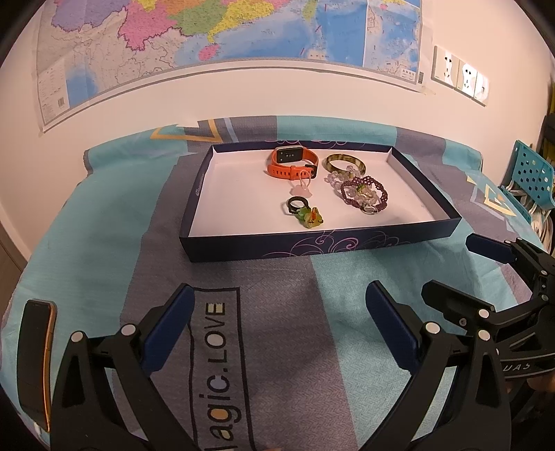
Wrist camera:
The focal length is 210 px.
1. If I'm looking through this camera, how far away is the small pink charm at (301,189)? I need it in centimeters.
Somewhere near 24.0 cm.
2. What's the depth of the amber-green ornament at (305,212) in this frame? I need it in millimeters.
Around 213 mm.
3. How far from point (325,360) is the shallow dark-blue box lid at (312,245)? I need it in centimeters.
About 9.3 cm, straight-line.
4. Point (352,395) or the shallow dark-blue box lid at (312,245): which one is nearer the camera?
Closer: point (352,395)
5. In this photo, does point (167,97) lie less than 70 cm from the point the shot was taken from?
yes
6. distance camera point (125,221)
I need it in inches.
It's 8.3 in away.
